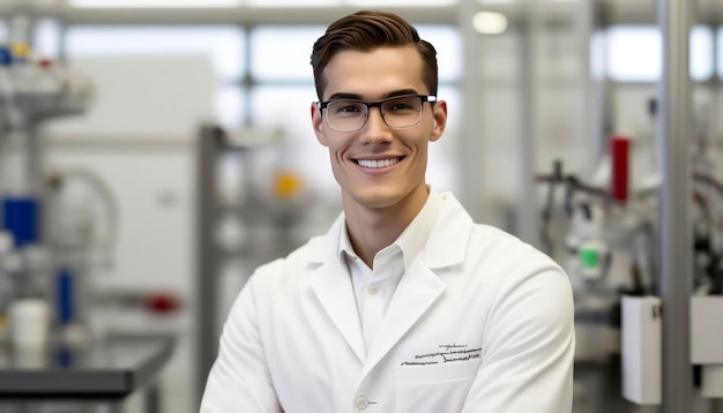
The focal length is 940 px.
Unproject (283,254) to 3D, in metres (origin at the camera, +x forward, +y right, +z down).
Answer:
(3.59, -0.30, 0.18)

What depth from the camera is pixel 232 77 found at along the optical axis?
4.02m

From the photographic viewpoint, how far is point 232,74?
402 centimetres

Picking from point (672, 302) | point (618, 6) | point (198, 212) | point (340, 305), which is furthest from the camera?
point (198, 212)

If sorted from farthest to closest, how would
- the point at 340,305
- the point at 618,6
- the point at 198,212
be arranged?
1. the point at 198,212
2. the point at 618,6
3. the point at 340,305

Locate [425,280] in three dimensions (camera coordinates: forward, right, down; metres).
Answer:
(1.39, 0.10, 0.11)

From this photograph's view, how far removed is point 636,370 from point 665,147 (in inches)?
16.1

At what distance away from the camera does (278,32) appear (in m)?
4.00

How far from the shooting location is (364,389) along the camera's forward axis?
134 cm

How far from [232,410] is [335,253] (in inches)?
11.3

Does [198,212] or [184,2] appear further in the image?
[184,2]

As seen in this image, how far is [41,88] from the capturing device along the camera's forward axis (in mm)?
2988

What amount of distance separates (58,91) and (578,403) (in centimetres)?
194

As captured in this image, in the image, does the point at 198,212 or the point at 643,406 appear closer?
the point at 643,406

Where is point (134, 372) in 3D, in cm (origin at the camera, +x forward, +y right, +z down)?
(241, -58, 43)

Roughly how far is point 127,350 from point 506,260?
1.75 meters

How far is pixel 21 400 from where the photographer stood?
2.45 meters

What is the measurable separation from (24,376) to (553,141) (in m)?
1.48

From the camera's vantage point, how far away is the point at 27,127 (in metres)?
3.19

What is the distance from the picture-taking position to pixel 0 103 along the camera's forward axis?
3102 millimetres

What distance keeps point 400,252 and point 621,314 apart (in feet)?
1.94

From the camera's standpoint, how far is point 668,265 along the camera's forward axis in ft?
5.50

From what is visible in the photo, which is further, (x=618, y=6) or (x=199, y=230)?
(x=199, y=230)
